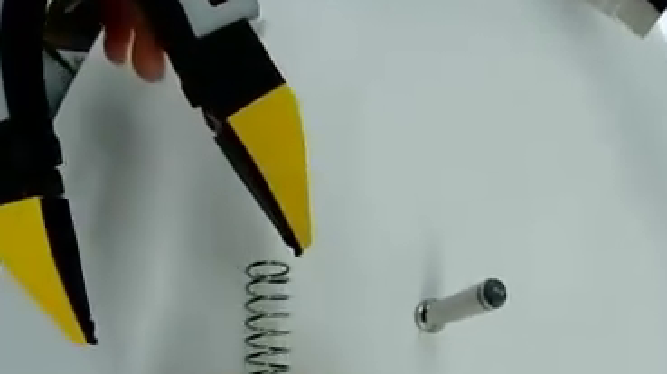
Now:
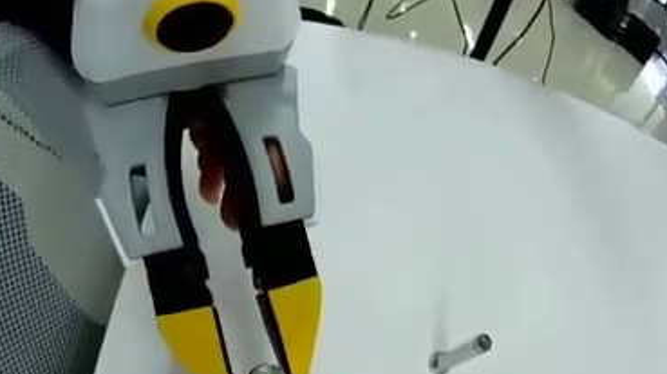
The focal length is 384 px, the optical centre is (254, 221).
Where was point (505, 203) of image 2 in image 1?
[521, 105]
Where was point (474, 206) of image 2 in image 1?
[481, 104]
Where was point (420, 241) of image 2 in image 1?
[407, 140]
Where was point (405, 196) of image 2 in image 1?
[389, 84]
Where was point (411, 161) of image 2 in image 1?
[397, 45]
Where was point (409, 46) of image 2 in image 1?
out of view
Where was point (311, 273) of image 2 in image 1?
moved
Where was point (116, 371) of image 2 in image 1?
[7, 310]
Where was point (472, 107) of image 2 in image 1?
out of view
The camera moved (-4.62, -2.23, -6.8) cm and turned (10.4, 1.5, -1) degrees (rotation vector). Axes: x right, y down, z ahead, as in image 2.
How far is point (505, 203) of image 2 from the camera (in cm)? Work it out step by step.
Same point in image 1: (521, 105)
Lens distortion: too large to triangulate
Depth by eye ≈ 30.4 cm
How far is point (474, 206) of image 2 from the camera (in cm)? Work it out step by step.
Same point in image 1: (481, 104)
Lens distortion: too large to triangulate
Depth by eye ≈ 30.0 cm
